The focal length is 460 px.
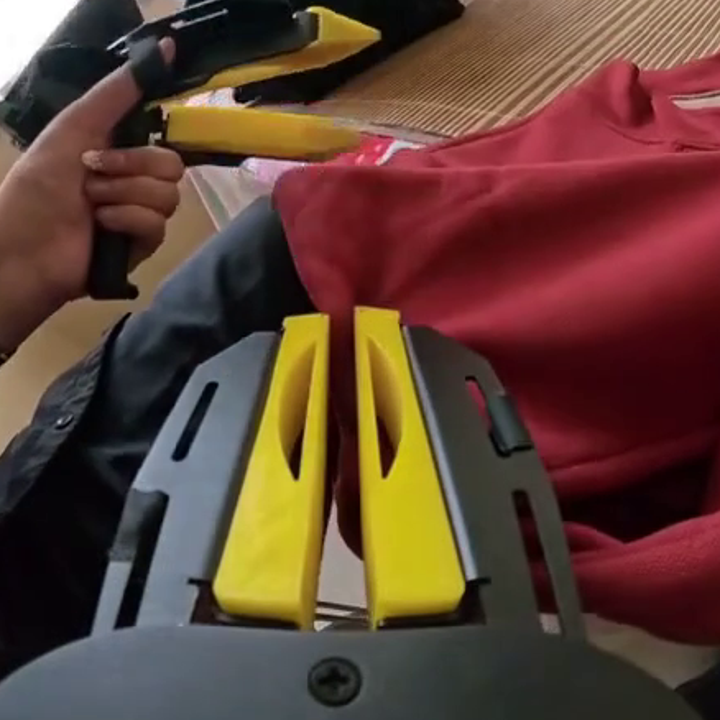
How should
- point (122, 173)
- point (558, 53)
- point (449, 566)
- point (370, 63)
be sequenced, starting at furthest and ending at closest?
1. point (370, 63)
2. point (558, 53)
3. point (122, 173)
4. point (449, 566)

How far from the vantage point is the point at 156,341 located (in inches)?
13.29

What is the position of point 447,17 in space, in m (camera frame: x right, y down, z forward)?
(0.132, -0.485, 0.543)

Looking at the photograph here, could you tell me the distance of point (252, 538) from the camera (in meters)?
0.069

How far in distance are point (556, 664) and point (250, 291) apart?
0.340 m

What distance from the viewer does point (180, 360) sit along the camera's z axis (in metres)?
0.331

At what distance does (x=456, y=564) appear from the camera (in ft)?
0.220

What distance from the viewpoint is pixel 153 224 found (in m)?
0.214

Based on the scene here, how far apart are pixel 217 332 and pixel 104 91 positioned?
7.71 inches

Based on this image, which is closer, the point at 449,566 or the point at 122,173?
the point at 449,566

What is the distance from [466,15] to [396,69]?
166mm

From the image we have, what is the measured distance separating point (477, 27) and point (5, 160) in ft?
4.513

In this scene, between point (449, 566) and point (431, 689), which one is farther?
point (449, 566)

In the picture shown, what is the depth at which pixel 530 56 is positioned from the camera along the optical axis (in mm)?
390

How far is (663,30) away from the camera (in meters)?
0.321

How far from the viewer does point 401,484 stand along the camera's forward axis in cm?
7.8

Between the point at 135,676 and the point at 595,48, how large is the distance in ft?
1.711

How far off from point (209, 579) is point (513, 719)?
0.150 feet

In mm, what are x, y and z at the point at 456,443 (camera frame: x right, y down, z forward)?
(18, 16, 85)

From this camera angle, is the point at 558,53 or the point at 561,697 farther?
the point at 558,53

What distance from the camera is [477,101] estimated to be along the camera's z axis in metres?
0.381

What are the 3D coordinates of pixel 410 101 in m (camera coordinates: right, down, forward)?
(0.055, -0.268, 0.435)

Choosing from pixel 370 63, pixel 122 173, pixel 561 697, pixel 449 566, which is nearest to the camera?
pixel 561 697
